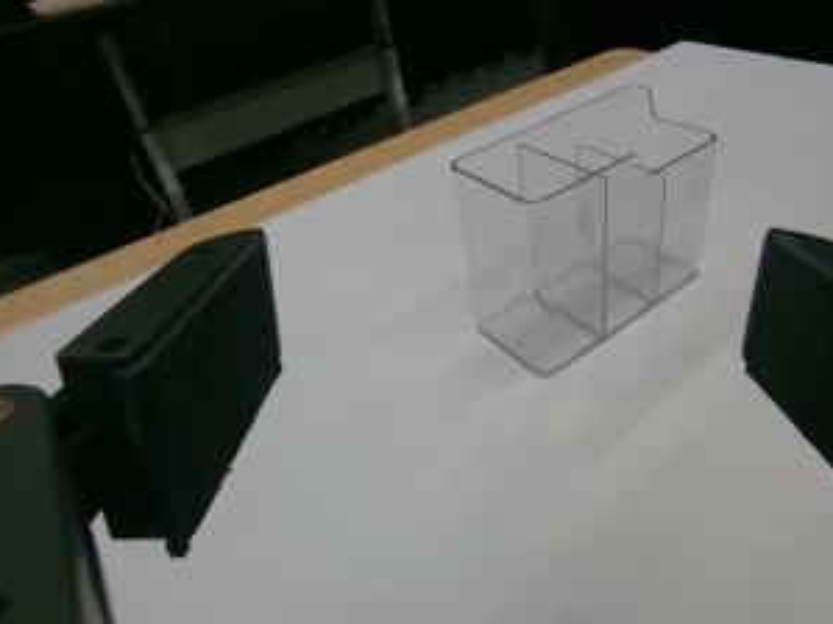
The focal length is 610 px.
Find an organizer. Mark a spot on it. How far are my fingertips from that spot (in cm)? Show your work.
Where the fingertips would meet: pixel (497, 263), depth: about 10.8 cm
Organizer: pixel (586, 229), depth: about 27.3 cm
Ahead = object depth - fingertip depth = 27.3 - 10.8 = 16.5 cm
Right of the fingertips: about 4.7 cm
Down from the fingertips: about -2.3 cm
Straight-line distance = sqrt(ahead^2 + right^2 + down^2) = sqrt(16.5^2 + 4.7^2 + (-2.3)^2) = 17.3 cm
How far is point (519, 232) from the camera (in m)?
0.262
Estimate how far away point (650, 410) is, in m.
0.283
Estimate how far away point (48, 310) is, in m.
0.441
